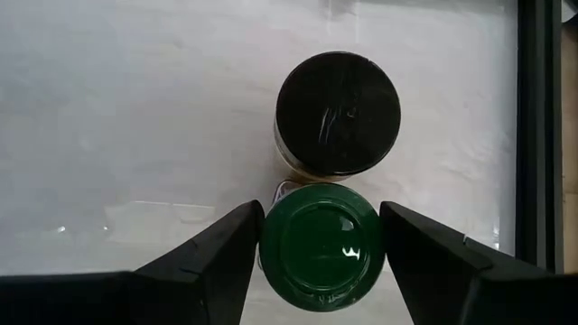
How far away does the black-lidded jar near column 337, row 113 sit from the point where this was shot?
3.9 in

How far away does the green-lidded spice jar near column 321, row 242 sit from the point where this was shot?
3.8 in

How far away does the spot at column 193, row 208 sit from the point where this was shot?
7.9 in

